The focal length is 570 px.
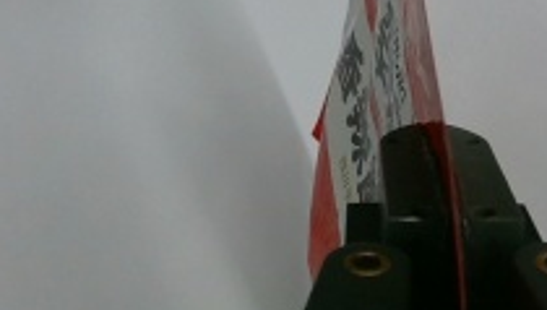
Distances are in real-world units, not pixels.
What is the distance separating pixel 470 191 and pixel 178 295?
26.5 centimetres

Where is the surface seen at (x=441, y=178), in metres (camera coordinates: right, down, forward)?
(0.027, 0.004, 0.088)

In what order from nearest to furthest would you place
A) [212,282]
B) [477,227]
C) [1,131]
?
[477,227], [212,282], [1,131]

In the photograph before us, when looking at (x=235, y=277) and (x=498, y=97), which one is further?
(x=498, y=97)

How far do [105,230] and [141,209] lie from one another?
2.2 centimetres

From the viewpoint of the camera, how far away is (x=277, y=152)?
1.135 ft

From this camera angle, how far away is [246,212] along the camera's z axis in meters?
0.34

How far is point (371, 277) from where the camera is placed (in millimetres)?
70

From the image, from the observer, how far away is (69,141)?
350 mm

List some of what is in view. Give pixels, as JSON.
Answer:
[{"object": "packet", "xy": [378, 69]}]

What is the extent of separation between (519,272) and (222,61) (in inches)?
12.24

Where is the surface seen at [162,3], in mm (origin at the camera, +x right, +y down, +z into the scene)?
(-68, -96, 373)

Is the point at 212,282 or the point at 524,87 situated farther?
the point at 524,87

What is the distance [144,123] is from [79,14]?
82mm

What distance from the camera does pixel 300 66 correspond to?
36.1 cm

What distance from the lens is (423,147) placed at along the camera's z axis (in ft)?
0.34

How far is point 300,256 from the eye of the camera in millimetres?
330

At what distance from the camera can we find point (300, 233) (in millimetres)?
334
